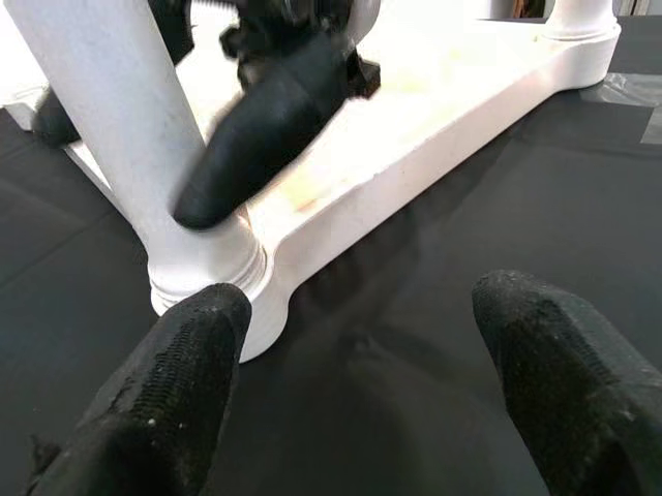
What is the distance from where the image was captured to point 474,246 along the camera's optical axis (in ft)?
0.767

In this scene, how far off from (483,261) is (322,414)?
116 millimetres

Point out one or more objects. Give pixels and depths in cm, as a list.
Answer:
- leg (115, 115): 13.1 cm

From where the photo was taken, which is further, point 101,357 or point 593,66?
point 593,66

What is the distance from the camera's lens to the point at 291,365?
0.643 feet

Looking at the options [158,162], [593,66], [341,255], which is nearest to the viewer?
[158,162]

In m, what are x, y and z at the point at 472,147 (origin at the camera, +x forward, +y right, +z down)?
(0.293, 0.096, -0.070)

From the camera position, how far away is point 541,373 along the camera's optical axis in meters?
0.072

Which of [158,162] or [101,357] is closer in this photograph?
[158,162]

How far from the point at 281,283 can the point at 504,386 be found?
139mm

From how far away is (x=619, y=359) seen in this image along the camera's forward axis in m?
0.062

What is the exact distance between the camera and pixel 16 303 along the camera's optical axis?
0.266 metres

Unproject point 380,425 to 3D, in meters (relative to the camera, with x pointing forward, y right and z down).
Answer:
(0.166, 0.018, 0.070)

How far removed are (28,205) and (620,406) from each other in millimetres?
444

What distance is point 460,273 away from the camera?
22.0cm

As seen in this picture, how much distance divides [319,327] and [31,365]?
0.155 m

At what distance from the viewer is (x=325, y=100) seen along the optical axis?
134mm

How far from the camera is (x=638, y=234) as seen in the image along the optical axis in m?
0.218
